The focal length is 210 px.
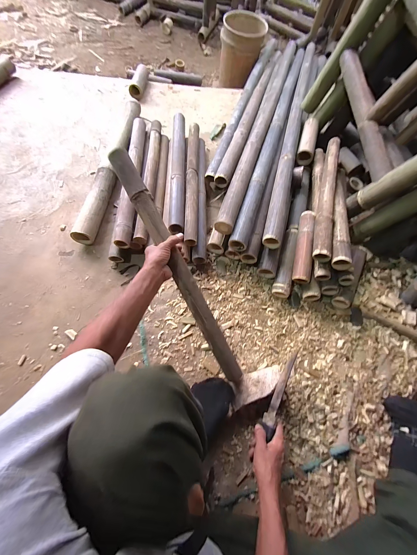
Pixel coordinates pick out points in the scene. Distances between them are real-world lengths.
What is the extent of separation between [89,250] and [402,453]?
1099 mm

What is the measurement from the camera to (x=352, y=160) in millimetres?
1007

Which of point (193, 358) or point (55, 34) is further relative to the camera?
point (55, 34)

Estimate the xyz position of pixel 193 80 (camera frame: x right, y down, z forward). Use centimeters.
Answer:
(-12.4, -159.5, 172.1)

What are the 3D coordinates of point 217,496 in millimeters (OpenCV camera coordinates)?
(22, 544, 529)

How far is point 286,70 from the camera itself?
1245 millimetres

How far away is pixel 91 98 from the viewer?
116.0 cm

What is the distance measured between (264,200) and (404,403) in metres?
0.761

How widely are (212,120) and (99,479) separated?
56.28 inches

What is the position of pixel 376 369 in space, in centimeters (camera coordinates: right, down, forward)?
(53.3, 29.3, 67.6)

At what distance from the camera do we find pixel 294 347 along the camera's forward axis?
0.693m

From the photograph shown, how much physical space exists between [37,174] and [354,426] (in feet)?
4.910

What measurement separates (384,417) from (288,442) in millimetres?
293

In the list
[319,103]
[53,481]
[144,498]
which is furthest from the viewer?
[319,103]

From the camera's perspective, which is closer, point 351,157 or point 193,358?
point 193,358

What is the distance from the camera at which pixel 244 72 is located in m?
1.498

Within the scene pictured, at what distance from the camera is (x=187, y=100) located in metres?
1.243

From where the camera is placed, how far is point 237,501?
0.531 m

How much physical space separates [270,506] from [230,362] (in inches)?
10.68

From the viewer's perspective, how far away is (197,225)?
791 mm

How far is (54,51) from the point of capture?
1.686 m

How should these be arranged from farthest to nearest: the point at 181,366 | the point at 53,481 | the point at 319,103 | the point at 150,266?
the point at 319,103 → the point at 181,366 → the point at 150,266 → the point at 53,481

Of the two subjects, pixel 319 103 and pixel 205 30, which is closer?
pixel 319 103
